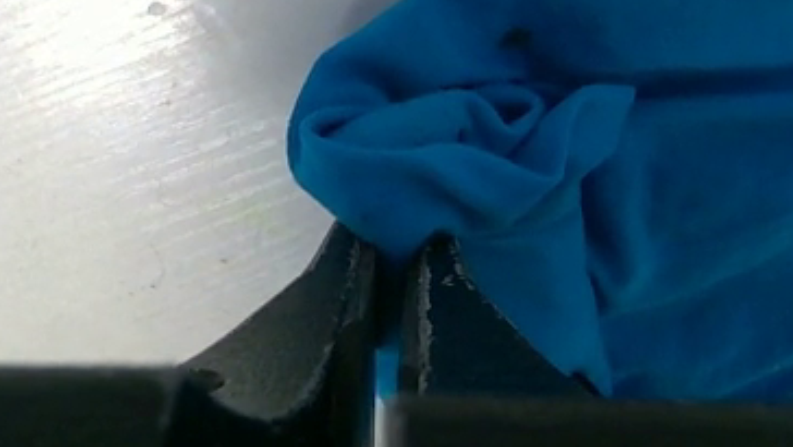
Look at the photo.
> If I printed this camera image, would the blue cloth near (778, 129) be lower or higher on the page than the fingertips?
Higher
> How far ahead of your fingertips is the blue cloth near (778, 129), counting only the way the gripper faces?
1.0 in
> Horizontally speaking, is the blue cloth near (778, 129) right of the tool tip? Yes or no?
Yes
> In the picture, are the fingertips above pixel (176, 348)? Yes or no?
Yes
